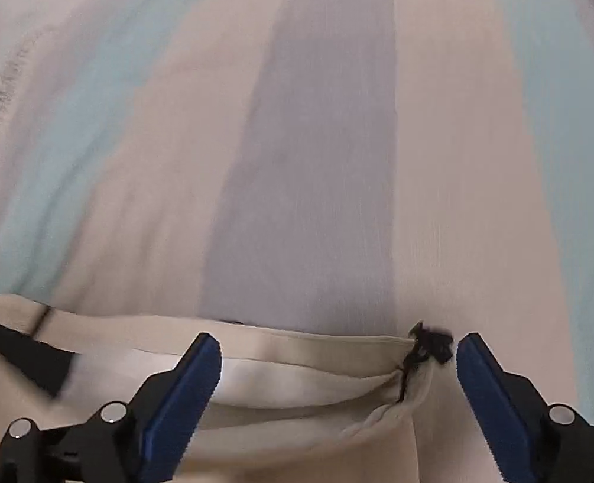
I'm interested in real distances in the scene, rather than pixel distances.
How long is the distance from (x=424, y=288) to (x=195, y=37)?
1.427 ft

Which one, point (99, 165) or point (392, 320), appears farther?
point (99, 165)

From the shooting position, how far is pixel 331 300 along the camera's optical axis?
27.8cm

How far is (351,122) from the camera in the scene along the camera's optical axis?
1.165 ft

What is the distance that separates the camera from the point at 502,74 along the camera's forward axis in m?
0.364

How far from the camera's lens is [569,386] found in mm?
206

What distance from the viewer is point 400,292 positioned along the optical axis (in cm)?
27.7

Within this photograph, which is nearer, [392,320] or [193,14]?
[392,320]

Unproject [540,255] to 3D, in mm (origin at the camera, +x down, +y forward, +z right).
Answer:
(12, 275, 215)

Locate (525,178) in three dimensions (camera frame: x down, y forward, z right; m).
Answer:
(-0.064, 0.311, 0.225)

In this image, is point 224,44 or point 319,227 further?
point 224,44

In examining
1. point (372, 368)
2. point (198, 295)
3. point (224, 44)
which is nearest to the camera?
point (372, 368)

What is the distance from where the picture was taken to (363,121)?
0.354m

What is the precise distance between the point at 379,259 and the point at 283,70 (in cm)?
24.8

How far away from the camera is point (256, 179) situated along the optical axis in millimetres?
339

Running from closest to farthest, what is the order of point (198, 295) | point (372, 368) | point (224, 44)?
point (372, 368) → point (198, 295) → point (224, 44)

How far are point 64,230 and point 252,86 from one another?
252 mm

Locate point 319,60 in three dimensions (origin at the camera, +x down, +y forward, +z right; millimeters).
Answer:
(-211, 393, 21)

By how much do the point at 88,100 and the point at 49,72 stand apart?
0.178 m

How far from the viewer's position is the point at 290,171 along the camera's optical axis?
13.32 inches

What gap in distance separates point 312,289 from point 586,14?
2.149 ft

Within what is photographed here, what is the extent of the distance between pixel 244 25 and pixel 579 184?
459 mm

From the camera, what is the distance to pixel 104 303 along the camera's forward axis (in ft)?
0.909
